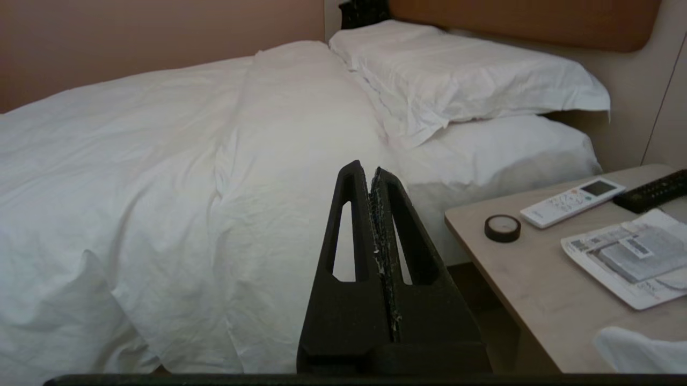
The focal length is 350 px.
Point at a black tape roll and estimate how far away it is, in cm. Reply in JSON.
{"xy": [502, 228], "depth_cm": 57.8}
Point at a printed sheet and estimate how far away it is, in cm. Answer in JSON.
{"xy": [623, 258], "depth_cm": 47.3}
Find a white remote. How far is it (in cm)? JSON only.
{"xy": [572, 201], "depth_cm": 60.0}
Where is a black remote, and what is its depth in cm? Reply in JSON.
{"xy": [651, 191], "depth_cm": 59.9}
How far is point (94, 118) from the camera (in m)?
1.198
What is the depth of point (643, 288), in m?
0.440
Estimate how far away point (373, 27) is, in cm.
187.9
